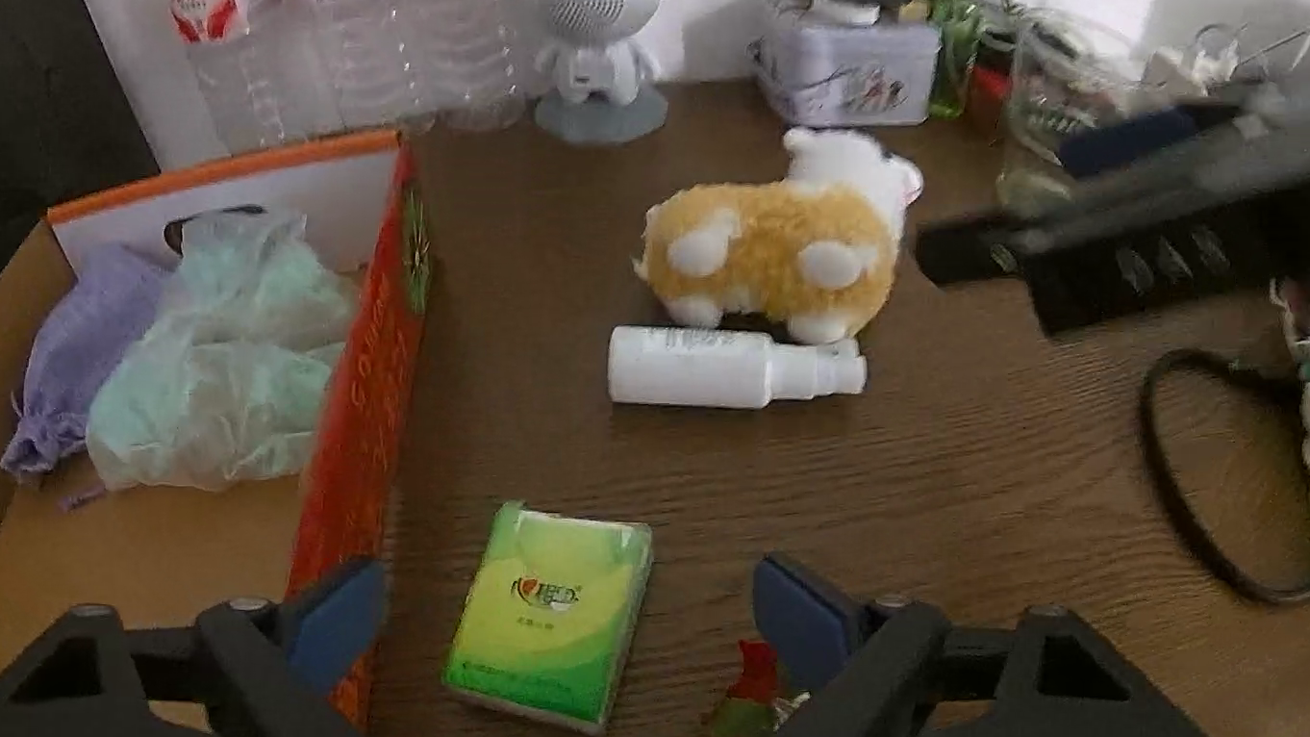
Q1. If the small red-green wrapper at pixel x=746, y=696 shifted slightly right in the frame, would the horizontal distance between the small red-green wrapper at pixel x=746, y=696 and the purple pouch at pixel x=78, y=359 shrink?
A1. No.

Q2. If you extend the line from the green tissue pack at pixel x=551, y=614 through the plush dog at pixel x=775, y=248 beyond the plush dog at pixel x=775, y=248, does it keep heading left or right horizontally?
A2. Right.

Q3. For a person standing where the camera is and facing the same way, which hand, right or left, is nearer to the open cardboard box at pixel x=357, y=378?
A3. Left.

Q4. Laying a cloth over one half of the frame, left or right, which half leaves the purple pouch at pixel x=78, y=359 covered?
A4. Left.

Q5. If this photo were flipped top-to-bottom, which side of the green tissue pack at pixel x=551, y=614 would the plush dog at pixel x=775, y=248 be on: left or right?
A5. Right.

